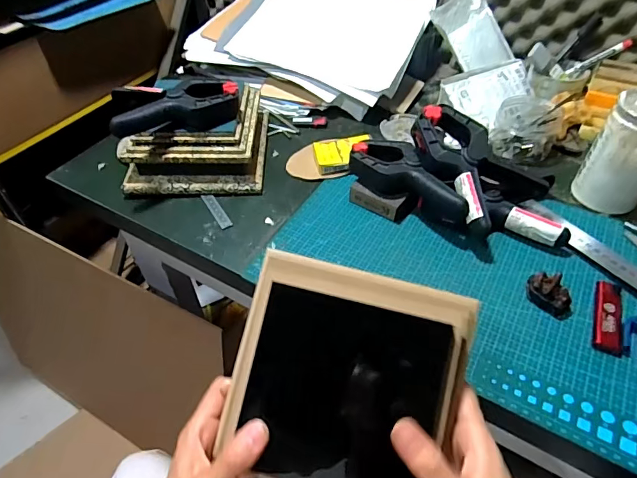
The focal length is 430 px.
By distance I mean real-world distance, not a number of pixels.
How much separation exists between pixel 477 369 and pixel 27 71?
2.846 ft

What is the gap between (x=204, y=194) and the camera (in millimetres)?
583

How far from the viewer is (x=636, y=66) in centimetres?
66.7

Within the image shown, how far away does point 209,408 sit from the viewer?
1.102ft

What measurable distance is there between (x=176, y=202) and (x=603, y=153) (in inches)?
20.94

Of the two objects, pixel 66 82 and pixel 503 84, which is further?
pixel 66 82

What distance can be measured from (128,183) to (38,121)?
15.36 inches

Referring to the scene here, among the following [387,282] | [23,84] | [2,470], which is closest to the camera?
[387,282]

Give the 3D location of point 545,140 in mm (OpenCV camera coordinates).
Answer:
(306, -133, 599)

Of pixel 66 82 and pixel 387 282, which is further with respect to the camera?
pixel 66 82

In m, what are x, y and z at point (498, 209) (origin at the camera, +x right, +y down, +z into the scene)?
(0.213, -0.035, 0.523)

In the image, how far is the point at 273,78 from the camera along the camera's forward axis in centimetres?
74.6

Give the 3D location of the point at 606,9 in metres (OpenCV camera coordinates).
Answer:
(0.420, -0.336, 0.654)

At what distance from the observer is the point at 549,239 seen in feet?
1.636

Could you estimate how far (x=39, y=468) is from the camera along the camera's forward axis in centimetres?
103.7

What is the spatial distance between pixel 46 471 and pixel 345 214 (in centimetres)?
105.3

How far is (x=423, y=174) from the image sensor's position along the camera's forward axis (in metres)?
0.513

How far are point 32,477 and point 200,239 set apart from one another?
0.943 meters

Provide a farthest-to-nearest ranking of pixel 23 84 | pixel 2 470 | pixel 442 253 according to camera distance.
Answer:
pixel 2 470 → pixel 23 84 → pixel 442 253

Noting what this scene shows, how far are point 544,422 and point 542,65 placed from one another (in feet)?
1.759

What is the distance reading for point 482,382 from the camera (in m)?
0.402

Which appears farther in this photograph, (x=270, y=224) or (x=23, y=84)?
(x=23, y=84)

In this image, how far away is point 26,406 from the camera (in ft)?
3.749
